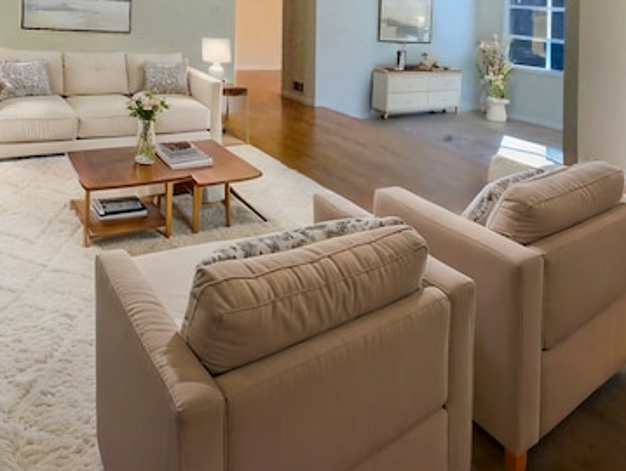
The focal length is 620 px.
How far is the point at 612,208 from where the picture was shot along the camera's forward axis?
231 centimetres

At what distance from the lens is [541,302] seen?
192cm

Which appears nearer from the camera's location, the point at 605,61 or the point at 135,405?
the point at 135,405

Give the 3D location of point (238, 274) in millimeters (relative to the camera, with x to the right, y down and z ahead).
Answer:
(-160, 82, 1342)

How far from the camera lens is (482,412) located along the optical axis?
207 centimetres

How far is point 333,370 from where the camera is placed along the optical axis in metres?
1.40

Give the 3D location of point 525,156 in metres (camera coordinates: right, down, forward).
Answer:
(2.29, -0.86, 6.63)

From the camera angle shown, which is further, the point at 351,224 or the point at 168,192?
the point at 168,192

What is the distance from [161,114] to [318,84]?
3566 millimetres

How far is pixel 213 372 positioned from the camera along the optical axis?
51.3 inches

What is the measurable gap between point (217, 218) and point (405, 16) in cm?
650

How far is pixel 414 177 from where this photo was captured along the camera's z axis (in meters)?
5.68

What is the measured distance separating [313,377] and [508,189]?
1078 millimetres

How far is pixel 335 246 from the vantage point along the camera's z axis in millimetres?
1530

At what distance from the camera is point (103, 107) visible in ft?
18.6

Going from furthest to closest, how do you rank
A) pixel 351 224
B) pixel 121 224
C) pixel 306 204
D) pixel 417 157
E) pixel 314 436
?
pixel 417 157 → pixel 306 204 → pixel 121 224 → pixel 351 224 → pixel 314 436

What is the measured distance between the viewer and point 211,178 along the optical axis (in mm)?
3950

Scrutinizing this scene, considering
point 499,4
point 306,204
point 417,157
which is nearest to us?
point 306,204

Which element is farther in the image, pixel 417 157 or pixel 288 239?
pixel 417 157

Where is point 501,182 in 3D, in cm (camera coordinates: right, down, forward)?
(68, -19, 221)

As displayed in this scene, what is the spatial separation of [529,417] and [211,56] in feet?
19.1

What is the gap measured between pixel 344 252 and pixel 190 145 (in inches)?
126

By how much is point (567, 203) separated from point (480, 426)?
81cm
